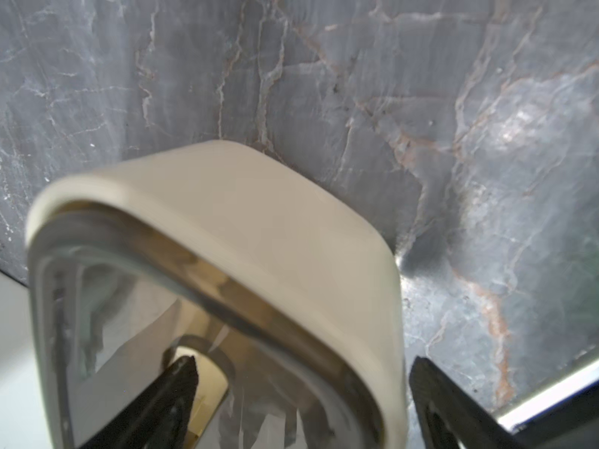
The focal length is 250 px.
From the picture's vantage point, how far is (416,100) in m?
0.09

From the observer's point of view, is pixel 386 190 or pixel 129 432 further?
pixel 386 190

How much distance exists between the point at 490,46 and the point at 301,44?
63mm

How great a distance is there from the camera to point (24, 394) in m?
0.19

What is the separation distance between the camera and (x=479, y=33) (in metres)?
0.08

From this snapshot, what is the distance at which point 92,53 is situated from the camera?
0.406 feet

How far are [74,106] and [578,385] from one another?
0.28 meters

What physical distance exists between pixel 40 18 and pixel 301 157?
0.465 feet

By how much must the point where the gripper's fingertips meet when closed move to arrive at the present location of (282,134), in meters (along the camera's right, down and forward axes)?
(-0.011, -0.087, 0.014)

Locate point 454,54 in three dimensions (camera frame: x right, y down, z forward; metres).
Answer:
(0.052, -0.053, 0.082)

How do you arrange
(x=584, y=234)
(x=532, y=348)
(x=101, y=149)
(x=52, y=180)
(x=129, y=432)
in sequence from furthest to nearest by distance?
(x=52, y=180)
(x=101, y=149)
(x=532, y=348)
(x=584, y=234)
(x=129, y=432)

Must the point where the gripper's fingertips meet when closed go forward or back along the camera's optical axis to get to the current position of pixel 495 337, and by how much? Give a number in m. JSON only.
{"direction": "forward", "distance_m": 0.020}

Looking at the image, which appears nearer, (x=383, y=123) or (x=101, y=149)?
(x=383, y=123)

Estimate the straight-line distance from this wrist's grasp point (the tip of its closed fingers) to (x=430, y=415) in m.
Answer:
0.04

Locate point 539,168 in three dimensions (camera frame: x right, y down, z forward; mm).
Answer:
(85, -19, 86)

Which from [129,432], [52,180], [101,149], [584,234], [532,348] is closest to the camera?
[129,432]

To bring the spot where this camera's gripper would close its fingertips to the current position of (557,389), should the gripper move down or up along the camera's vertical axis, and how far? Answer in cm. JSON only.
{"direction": "down", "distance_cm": 2.2}

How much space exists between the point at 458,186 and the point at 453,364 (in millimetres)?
89

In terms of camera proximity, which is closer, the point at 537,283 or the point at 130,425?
the point at 130,425

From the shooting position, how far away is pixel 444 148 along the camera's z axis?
0.304 feet

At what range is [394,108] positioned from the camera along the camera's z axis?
0.09 metres

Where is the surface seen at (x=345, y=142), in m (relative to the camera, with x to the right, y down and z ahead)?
(0.019, -0.031, 0.102)

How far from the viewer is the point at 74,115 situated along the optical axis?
0.14 metres

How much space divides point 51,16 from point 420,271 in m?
0.21

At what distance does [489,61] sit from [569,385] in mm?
139

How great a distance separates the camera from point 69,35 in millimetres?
124

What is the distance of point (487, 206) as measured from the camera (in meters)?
0.10
